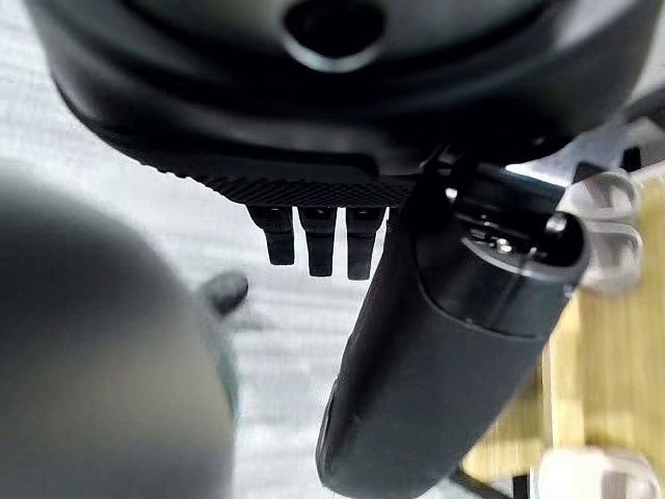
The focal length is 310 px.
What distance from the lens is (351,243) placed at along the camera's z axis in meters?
0.149

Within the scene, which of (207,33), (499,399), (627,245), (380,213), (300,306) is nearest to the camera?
(207,33)

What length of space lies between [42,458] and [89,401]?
0.030 meters

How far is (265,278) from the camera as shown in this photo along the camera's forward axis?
0.566m

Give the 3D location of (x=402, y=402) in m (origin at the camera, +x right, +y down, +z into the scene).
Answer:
(0.011, 0.029, 0.065)

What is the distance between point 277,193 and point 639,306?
57.6 centimetres

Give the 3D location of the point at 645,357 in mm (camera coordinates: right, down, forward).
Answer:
(412, 132, 431)

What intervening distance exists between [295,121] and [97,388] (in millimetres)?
187

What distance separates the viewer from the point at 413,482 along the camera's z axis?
0.081 metres

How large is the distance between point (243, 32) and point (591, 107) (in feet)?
0.169

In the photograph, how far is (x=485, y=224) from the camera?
56mm

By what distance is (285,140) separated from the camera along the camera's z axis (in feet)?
0.177

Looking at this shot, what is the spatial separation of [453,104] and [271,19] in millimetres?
27

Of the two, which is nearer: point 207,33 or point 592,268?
point 207,33

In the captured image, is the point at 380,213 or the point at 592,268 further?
the point at 592,268

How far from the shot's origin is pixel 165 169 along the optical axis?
6.4cm

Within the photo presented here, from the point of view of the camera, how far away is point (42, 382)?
5.62 inches

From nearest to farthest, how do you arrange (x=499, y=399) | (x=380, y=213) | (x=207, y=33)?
1. (x=207, y=33)
2. (x=499, y=399)
3. (x=380, y=213)

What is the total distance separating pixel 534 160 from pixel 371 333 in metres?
0.043

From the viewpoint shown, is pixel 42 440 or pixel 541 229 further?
pixel 42 440

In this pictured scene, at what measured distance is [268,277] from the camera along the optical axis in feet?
1.864

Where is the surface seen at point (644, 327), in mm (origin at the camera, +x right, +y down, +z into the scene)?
(418, 94, 439)

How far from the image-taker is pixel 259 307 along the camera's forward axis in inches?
21.87
